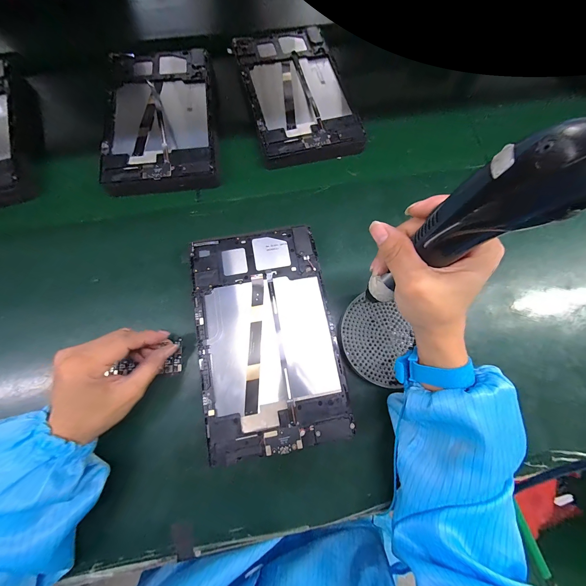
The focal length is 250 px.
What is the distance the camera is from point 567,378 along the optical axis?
0.30 m

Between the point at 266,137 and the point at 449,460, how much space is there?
422 mm

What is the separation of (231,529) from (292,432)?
11.4cm

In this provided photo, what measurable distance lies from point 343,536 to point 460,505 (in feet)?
0.50

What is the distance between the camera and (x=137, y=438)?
0.891ft

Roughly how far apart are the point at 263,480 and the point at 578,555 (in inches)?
27.55

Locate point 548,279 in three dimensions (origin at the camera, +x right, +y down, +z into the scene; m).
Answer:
(0.329, -0.017, 0.325)

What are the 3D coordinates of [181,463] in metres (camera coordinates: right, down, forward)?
(-0.119, 0.182, 0.269)

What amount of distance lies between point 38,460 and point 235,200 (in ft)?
1.06

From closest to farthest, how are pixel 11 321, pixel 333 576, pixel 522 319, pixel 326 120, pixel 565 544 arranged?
pixel 333 576, pixel 522 319, pixel 326 120, pixel 11 321, pixel 565 544

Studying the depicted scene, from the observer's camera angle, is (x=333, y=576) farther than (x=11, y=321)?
No

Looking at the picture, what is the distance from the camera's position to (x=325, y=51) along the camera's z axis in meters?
0.39

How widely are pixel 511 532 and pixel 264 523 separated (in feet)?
0.71

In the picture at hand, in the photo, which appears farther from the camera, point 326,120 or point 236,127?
point 236,127

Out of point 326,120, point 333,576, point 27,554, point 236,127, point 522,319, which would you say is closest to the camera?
point 27,554

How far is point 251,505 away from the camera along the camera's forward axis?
0.26m

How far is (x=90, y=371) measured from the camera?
208 mm

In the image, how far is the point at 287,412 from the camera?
0.26 meters

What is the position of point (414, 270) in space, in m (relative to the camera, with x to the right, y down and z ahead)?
(0.086, -0.016, 0.179)

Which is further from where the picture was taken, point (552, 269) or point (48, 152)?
point (48, 152)

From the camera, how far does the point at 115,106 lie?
0.35 meters

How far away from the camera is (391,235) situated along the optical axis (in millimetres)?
189

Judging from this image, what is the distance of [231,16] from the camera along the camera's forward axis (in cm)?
76.5
